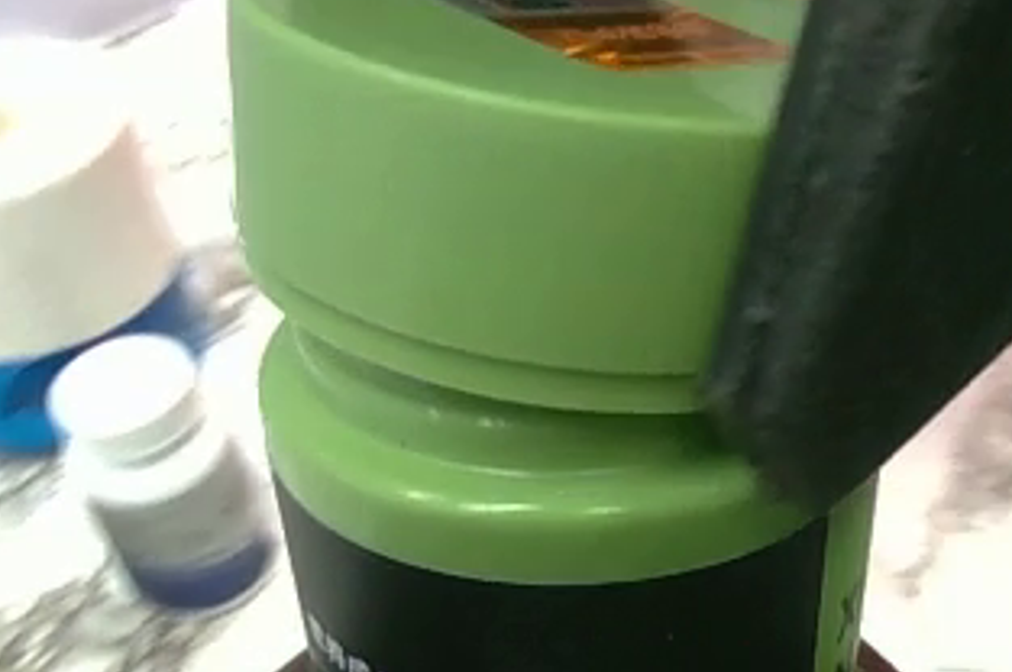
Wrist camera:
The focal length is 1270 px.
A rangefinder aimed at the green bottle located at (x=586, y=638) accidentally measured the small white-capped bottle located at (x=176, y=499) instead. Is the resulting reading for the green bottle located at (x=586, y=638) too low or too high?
too high

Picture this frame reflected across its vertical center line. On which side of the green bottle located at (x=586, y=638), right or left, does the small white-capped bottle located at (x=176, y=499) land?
right

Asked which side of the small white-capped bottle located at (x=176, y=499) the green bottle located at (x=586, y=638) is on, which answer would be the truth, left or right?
right

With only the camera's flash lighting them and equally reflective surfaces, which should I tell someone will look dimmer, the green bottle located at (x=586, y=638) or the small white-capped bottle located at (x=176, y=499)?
the small white-capped bottle

